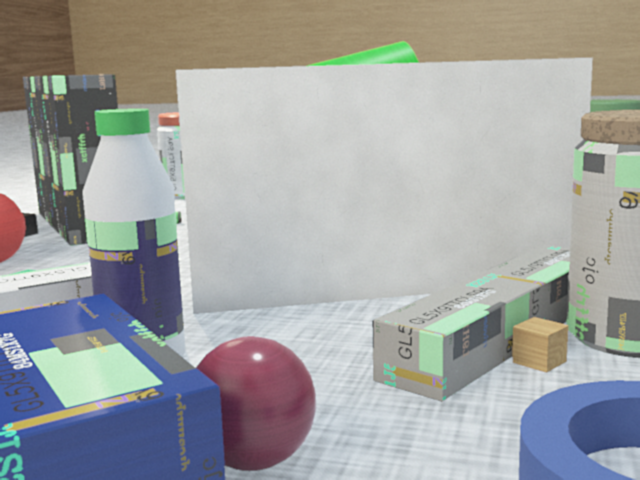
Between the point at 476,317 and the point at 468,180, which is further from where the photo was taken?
the point at 468,180

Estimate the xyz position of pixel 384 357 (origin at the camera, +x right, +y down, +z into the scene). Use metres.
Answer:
(0.035, 0.063, 0.406)

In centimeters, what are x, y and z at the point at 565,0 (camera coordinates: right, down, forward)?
(114.8, -112.0, 353.9)

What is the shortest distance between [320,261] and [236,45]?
3688 mm

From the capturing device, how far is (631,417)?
33.3 cm

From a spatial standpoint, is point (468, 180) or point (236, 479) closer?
point (236, 479)

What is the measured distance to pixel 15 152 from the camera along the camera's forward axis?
1.744 meters

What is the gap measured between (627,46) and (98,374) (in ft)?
12.088

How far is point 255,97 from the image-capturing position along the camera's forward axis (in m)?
0.516

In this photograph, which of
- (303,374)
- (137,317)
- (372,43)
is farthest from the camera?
(372,43)

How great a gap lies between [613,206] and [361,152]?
0.183 meters

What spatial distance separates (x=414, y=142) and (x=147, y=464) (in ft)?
1.133

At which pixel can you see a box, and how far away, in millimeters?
(65,144), 747 millimeters

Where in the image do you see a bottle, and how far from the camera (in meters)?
(134,226), 0.424 meters

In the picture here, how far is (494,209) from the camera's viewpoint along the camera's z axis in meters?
0.565

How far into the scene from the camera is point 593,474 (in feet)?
0.888

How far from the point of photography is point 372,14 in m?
3.810

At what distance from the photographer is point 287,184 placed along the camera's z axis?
0.533 metres

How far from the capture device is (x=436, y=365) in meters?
0.385
